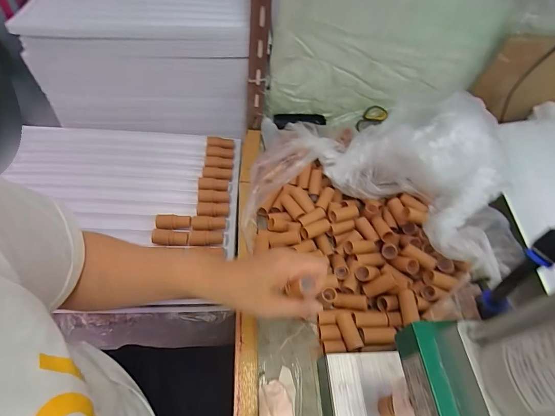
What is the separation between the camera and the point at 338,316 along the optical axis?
16.80 inches

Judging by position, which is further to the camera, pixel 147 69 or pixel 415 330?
pixel 147 69

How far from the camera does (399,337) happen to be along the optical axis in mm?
241

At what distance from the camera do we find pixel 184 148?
657mm

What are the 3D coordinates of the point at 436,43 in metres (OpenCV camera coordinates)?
(0.293, -0.303, 0.574)

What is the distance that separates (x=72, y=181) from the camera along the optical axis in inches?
22.40

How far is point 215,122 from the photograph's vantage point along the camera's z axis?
73.1 centimetres

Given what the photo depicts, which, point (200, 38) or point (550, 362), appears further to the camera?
point (200, 38)

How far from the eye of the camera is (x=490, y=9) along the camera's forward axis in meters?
0.523

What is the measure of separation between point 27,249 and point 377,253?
1.398ft

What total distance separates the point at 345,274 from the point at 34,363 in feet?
1.169

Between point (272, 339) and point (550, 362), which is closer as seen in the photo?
point (550, 362)

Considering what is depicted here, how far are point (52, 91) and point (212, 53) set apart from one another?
34.3 cm

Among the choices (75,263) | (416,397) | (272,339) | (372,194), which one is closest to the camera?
(416,397)

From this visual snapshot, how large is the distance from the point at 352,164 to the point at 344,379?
321 millimetres

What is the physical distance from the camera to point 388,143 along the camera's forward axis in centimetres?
48.9

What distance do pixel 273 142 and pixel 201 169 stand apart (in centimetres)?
15.7

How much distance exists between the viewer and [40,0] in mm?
566

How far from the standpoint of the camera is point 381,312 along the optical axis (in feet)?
1.396

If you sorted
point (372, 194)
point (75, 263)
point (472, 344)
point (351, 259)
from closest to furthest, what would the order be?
point (472, 344) < point (75, 263) < point (351, 259) < point (372, 194)

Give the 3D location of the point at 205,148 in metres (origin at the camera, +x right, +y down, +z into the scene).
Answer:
(-0.151, -0.125, 0.654)

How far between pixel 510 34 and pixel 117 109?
0.775 meters

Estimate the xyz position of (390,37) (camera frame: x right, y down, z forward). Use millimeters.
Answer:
(206, -311, 568)
